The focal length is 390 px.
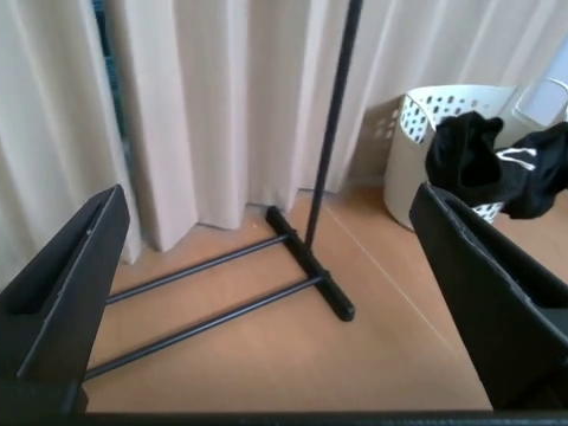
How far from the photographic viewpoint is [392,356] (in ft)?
2.998

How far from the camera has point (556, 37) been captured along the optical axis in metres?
1.309

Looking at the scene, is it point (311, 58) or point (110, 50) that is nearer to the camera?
point (110, 50)

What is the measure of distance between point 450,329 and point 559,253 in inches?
19.57

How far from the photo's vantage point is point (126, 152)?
0.802m

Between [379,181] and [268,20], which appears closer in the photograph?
[268,20]

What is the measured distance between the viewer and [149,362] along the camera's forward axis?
83.5 centimetres

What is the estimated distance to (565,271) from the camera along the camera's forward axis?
1.167 meters

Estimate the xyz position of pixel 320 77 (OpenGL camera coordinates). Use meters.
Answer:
(0.090, 0.353, -1.023)

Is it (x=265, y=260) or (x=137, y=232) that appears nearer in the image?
(x=137, y=232)

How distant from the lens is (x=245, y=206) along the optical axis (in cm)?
120.1

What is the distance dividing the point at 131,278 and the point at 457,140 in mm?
862

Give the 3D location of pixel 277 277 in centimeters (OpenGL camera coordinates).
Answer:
(-2.1, -17.3, -104.2)

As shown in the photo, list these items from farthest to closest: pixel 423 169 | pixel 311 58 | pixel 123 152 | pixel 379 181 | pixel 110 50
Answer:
pixel 379 181 → pixel 423 169 → pixel 311 58 → pixel 123 152 → pixel 110 50

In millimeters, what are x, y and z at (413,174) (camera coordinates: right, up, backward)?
(345, 104, -1090)

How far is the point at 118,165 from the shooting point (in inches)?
30.72

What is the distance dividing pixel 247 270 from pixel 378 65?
66.1 cm

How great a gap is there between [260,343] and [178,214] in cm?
38.7

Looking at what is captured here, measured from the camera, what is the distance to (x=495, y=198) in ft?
2.869

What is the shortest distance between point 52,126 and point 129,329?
1.598 feet

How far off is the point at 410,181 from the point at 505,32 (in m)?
0.527

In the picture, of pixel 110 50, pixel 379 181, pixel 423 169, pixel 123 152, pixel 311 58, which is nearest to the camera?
pixel 110 50

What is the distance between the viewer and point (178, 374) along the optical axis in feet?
2.702
